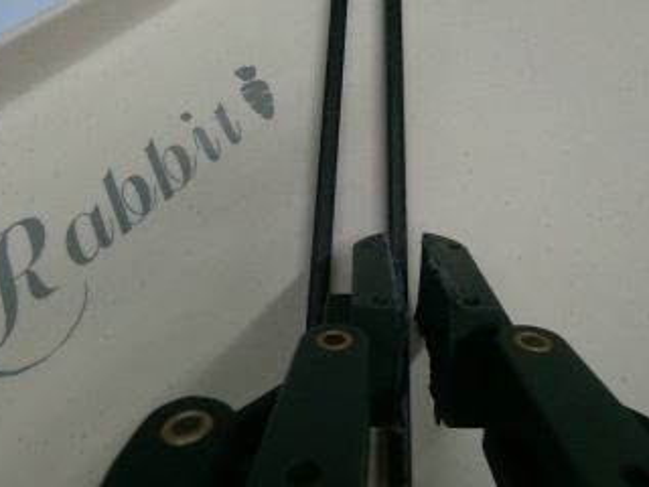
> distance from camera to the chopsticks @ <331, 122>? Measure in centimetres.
13.3
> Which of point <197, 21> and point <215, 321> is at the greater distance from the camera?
point <197, 21>
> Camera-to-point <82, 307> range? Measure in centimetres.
11.1
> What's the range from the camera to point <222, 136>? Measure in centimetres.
13.1
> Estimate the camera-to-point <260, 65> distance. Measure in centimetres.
14.1
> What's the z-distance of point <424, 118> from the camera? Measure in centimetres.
13.7
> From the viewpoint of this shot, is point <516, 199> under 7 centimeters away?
nope
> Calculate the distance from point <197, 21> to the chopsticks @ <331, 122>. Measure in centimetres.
5.6
